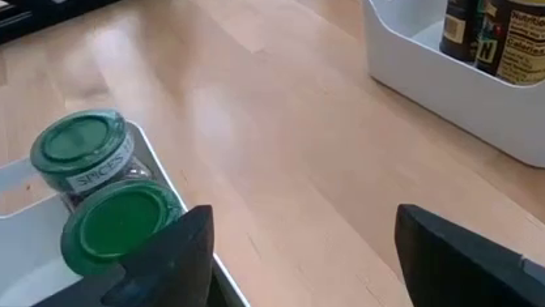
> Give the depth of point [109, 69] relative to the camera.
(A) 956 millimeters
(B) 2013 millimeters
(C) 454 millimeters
(C)
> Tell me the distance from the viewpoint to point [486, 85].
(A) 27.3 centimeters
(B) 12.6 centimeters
(A)
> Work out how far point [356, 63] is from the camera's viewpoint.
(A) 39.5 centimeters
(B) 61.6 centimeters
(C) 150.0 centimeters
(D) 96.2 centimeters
(A)
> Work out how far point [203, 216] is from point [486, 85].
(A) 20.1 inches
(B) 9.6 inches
(B)
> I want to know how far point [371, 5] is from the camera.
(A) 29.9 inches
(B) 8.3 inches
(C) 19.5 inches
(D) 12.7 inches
(D)
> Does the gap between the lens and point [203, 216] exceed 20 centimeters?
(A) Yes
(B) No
(B)
